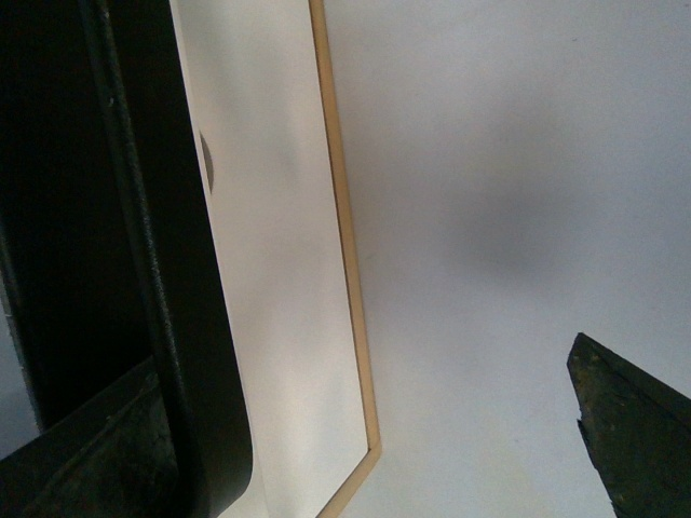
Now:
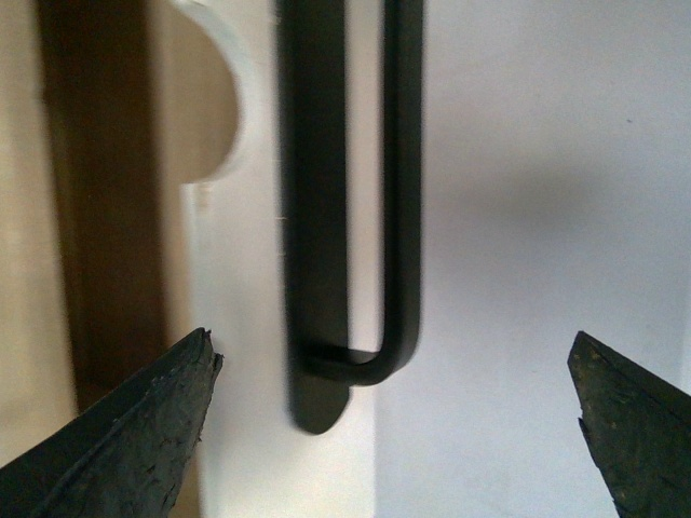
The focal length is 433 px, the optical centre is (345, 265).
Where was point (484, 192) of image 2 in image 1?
[509, 167]
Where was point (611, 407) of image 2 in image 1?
on the gripper
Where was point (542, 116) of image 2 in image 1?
[584, 48]
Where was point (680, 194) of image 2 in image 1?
out of view
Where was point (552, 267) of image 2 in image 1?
[619, 257]
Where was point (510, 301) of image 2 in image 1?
[562, 309]
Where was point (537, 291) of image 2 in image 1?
[600, 292]
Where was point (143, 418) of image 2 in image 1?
on the gripper
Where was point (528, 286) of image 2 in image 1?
[586, 286]
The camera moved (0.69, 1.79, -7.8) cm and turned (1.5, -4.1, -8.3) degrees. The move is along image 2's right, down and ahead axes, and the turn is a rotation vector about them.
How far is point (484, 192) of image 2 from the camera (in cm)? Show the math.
Match in image 1: (509, 167)
Lens distortion: small
Without the rotation = (509, 167) rotated by (-1.5, 4.1, 8.3) degrees = (557, 203)
Shift in x = 557 - 484 = 73 px
Pixels from centre = 557 - 345 = 212 px
Depth = (focal length * move right - pixels from centre * move ahead) / shift = (433 * 0.69 - 212 * (-7.8)) / 73 = (298.77 - (-1653.6)) / 73 = 1952.37 / 73 = 26.7 cm
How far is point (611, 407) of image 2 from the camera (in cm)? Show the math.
Match in image 1: it moves with the camera, so can't triangulate
Estimated depth ~ 8.4 cm
